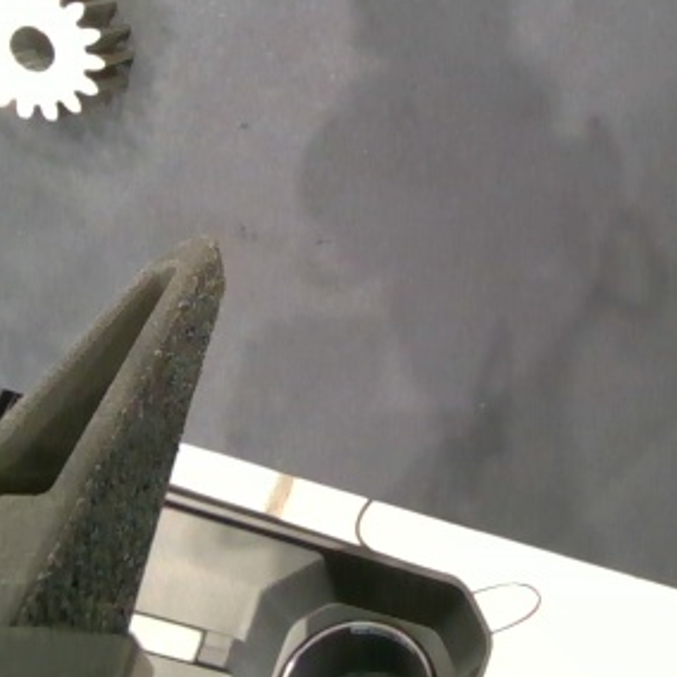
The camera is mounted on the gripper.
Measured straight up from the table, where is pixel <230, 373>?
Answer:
Relative to the table, the height of pixel <230, 373> is 0.0cm.
